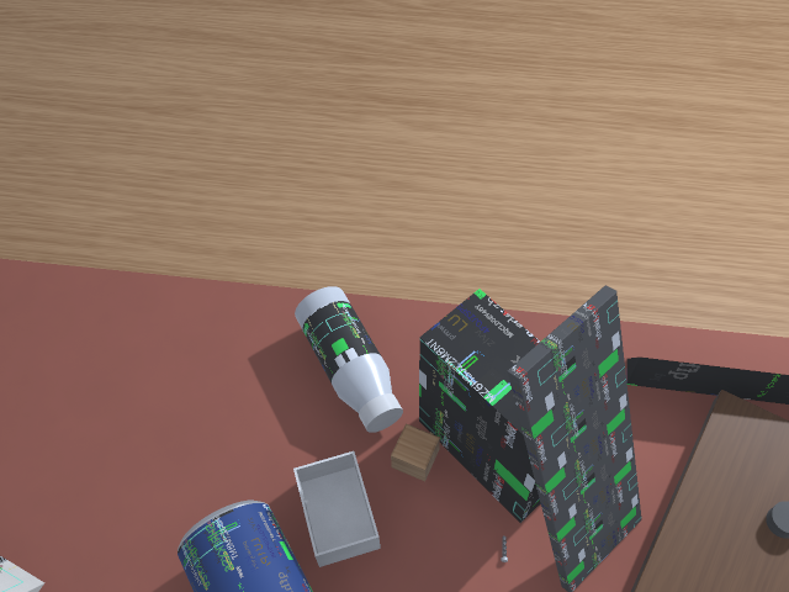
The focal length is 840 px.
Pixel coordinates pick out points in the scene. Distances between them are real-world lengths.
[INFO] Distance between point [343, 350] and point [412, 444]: 9 centimetres
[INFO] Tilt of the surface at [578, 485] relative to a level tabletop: 70°
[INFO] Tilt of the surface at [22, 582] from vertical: 36°
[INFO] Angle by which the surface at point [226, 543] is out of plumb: 89°
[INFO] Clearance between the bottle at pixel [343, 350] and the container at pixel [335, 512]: 2 centimetres
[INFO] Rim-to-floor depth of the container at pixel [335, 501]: 3 centimetres
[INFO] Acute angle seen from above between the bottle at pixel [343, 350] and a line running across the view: 62°
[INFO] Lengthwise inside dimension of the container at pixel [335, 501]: 6 centimetres
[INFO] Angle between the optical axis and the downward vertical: 32°
